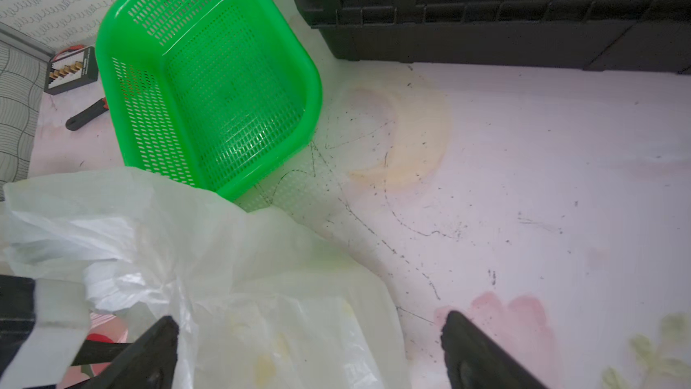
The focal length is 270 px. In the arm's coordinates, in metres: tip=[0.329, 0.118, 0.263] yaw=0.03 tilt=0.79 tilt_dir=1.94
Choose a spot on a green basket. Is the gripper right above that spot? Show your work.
Green basket: at (210, 77)
Where the gripper would land: (375, 277)
Error right in the image ≈ -0.250 m
Error up in the image ≈ 0.289 m
Image right, in the arm's axes = (cos(yaw), sin(yaw)) = (cos(0.03), sin(0.03)) = (1.000, 0.030)
Image up, in the arm's axes = (-sin(yaw), cos(yaw)) = (-0.030, 1.000)
Move = error right × image right + error up × image up = -0.250 × (1.000, 0.030) + 0.289 × (-0.030, 1.000) = (-0.259, 0.281) m
Target = tip + move = (0.329, 0.118) + (-0.259, 0.281) = (0.070, 0.399) m
Length of the move = √((-0.259)² + 0.281²) = 0.382 m
Lined up (within 0.02 m)? 0.382 ≥ 0.02, so no
